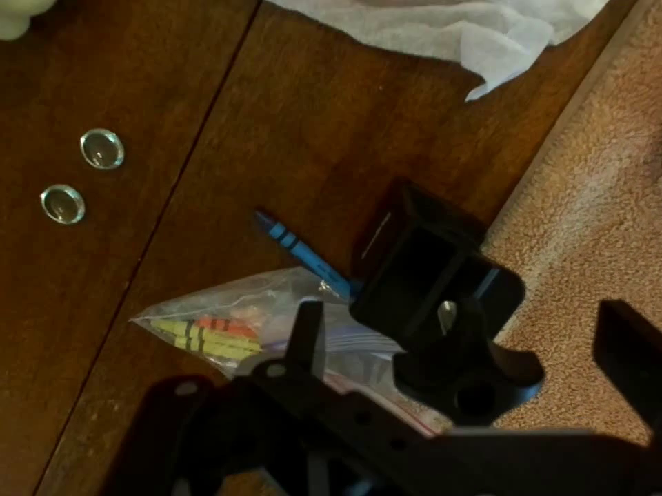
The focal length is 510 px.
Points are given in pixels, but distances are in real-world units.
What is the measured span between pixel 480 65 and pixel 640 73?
0.263 ft

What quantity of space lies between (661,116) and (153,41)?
225 millimetres

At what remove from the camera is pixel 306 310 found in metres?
0.15

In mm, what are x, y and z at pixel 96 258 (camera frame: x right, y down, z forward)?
(-116, 5, 262)

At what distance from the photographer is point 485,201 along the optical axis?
0.24m

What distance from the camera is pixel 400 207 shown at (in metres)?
0.20

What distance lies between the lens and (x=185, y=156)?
0.24m

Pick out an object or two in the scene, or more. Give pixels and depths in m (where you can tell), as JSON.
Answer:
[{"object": "lobed knob", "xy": [467, 375], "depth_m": 0.142}, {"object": "blue crayon", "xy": [312, 260], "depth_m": 0.250}, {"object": "clear bag", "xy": [274, 293]}, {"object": "block", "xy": [395, 297], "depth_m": 0.186}]

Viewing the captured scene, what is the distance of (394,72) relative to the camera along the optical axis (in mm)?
222

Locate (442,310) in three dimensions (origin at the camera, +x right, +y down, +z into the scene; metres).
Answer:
(0.041, 0.023, 0.181)

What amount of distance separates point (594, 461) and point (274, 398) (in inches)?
2.42

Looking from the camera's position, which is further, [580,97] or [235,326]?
[235,326]

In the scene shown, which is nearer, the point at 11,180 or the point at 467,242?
the point at 467,242

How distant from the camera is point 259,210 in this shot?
248 mm

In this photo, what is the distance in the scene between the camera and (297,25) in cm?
21.7

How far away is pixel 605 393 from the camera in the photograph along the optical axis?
0.897 ft

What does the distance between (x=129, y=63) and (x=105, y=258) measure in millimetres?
96

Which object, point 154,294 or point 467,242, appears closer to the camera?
point 467,242
